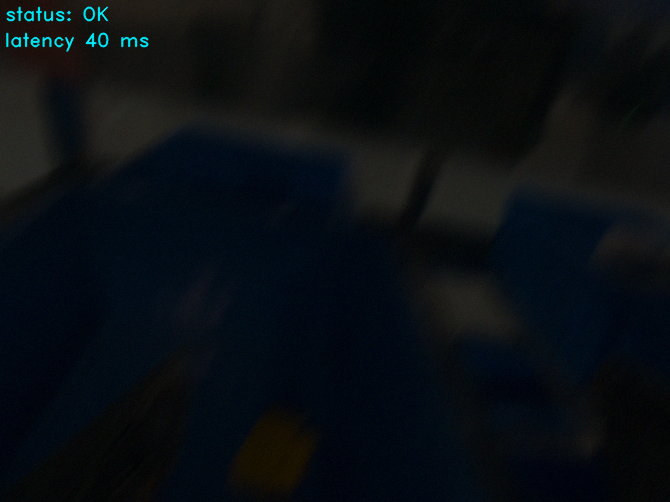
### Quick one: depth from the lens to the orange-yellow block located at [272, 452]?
~42.7 cm.

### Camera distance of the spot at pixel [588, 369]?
~65.3 cm.

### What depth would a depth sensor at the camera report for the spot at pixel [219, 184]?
~99.7 cm.

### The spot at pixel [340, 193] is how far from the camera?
~87.8 cm.

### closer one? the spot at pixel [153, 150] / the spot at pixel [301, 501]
The spot at pixel [301, 501].

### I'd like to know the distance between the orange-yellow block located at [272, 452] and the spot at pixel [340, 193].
~53.5 cm.

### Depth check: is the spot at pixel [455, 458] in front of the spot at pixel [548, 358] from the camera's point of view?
Yes.

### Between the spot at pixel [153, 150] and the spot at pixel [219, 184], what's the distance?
~21.1 cm.

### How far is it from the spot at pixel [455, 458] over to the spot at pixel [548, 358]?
~56.3 cm.

